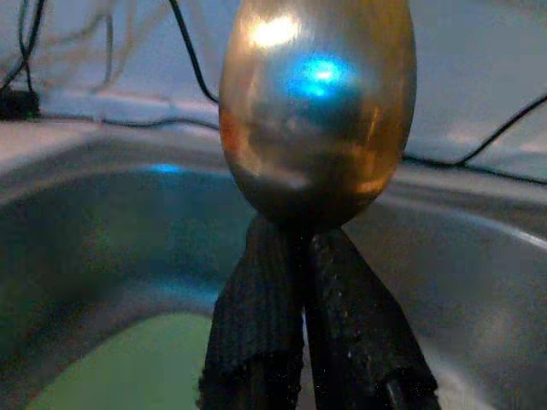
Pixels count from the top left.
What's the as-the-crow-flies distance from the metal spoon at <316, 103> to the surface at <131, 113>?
42.6 cm.
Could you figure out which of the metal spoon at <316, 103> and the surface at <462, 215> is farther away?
The surface at <462, 215>.
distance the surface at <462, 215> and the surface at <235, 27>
28.8 cm.
